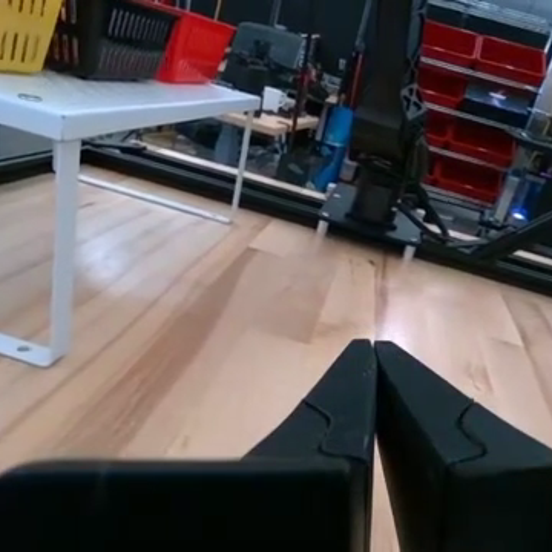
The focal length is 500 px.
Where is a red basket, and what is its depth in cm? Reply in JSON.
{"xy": [514, 62], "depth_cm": 353.7}
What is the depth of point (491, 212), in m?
3.75
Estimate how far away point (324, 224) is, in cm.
58.9
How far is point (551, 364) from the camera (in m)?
0.43
